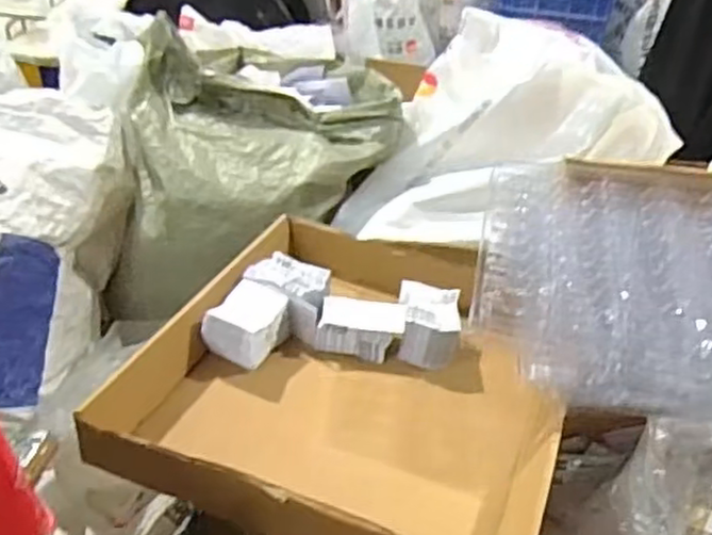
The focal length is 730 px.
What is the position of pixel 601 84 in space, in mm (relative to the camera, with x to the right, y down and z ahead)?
(395, -289, 1198)

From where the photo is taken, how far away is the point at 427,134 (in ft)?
4.284

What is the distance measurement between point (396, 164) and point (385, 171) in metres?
0.022

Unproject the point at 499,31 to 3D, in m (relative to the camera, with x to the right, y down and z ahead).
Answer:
(0.234, -0.380, 1.222)

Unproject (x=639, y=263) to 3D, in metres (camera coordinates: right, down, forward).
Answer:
(0.277, -0.002, 0.714)

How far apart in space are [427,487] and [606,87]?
2.716ft

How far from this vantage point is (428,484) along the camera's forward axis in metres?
0.619

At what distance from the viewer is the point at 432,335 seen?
73.4 centimetres

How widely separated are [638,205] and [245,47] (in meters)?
0.975

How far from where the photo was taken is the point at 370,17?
2585 millimetres

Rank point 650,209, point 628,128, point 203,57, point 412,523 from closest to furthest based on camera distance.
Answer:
1. point 412,523
2. point 650,209
3. point 628,128
4. point 203,57

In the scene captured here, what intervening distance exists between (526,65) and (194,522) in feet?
2.806

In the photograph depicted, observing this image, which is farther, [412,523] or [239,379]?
[239,379]

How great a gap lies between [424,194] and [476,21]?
29.4 centimetres

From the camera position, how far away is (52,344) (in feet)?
3.803

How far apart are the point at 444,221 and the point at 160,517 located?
0.706m

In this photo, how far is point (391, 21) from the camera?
99.45 inches

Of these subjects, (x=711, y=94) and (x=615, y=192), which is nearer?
(x=615, y=192)

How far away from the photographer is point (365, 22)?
2.614m

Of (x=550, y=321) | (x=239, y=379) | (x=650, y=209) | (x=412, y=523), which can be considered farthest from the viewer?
(x=650, y=209)

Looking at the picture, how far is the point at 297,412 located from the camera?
68.5 centimetres

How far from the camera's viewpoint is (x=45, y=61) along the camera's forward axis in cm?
189.0
